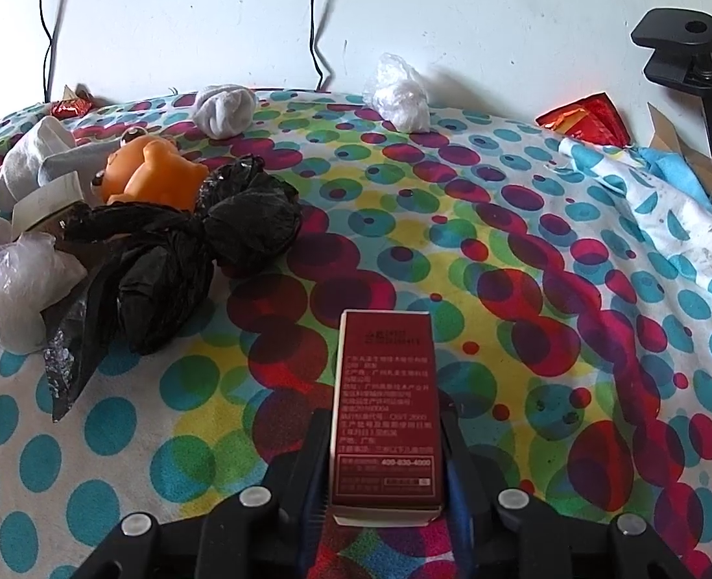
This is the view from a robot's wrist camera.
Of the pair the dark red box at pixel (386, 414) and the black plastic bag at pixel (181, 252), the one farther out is the black plastic bag.
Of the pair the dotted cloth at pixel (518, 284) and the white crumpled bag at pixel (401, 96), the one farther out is the white crumpled bag.
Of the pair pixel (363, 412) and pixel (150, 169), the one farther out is pixel (150, 169).
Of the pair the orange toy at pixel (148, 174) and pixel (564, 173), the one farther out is pixel (564, 173).
